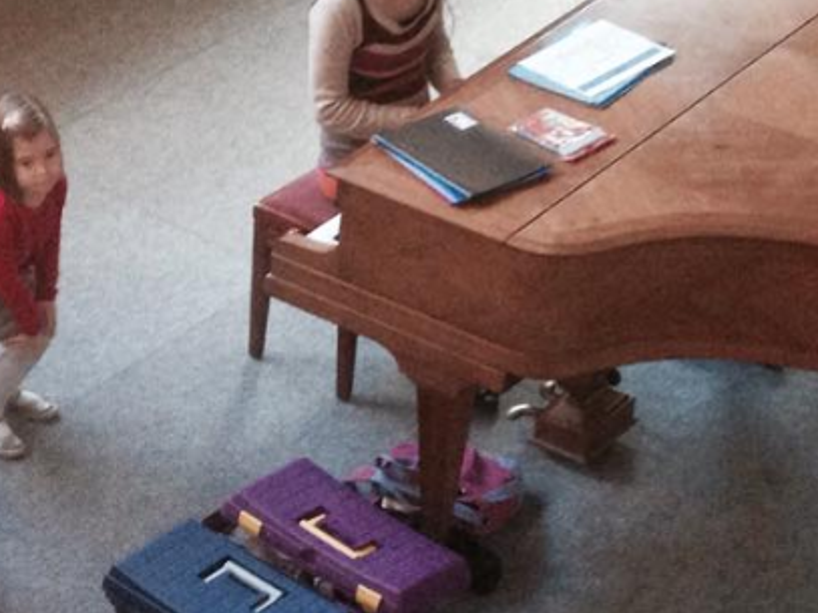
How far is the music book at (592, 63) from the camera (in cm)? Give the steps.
Edges: (509, 73), (674, 51)
True size ≈ 35.6 cm
Size in the image = √((674 - 509)² + (73 - 51)²) = 166 px
Focal length ≈ 2020 px
Distance from the camera = focal length × true size / size in the image = 2020 × 35.6 / 166 = 433.2 cm
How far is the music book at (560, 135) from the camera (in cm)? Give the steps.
Edges: (509, 129), (610, 142)
True size ≈ 20.7 cm
Size in the image = √((610 - 509)² + (142 - 129)²) = 102 px
Distance from the camera = focal length × true size / size in the image = 2020 × 20.7 / 102 = 409.9 cm
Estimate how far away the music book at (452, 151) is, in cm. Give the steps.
Edges: (375, 136), (551, 171)
True size ≈ 35.9 cm
Size in the image = √((551 - 375)² + (171 - 136)²) = 179 px
Distance from the camera = focal length × true size / size in the image = 2020 × 35.9 / 179 = 405.1 cm
